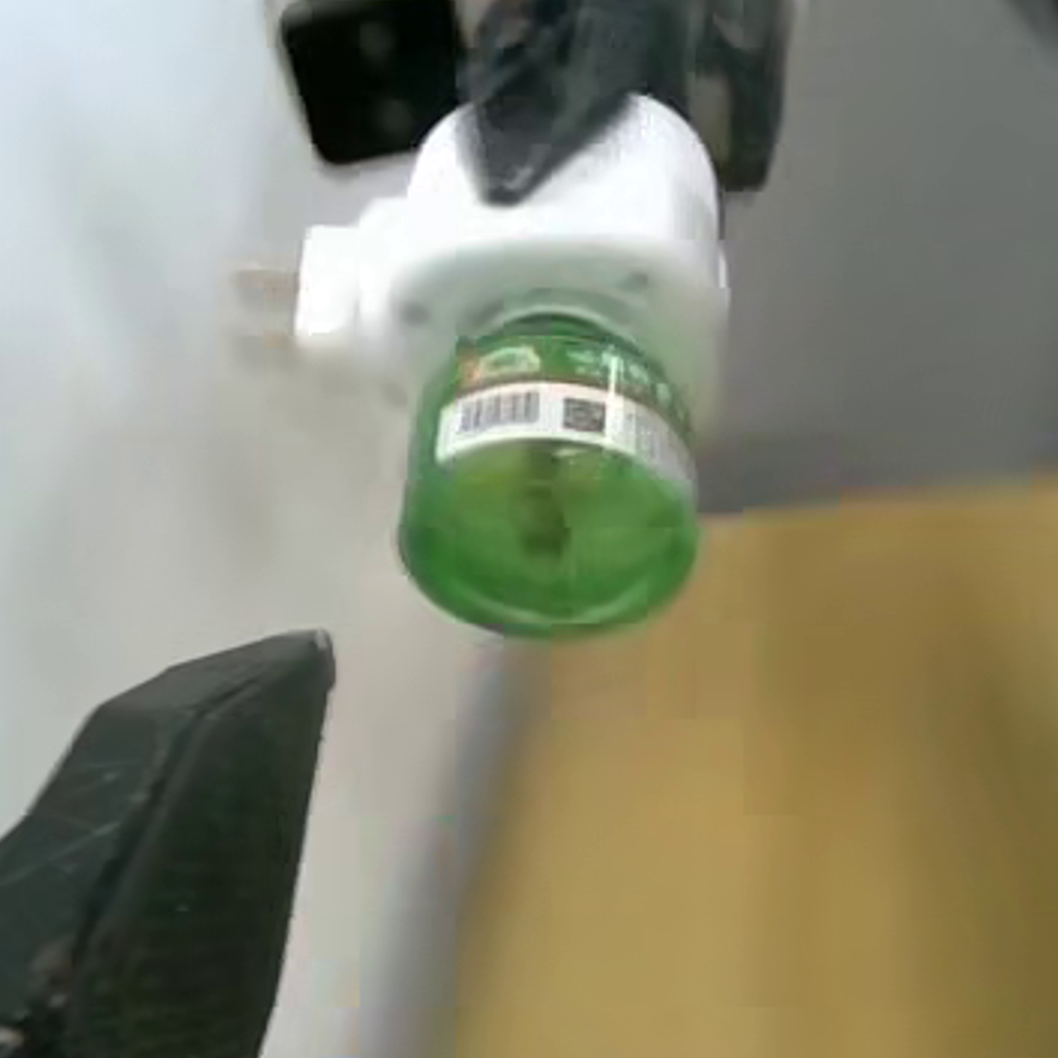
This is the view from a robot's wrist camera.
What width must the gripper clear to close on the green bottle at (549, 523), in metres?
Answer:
0.035 metres.
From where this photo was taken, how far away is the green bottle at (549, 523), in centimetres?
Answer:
14.8 centimetres.
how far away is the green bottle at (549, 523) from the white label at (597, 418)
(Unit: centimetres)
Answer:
1.6 centimetres.
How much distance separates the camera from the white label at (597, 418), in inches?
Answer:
5.5 inches.
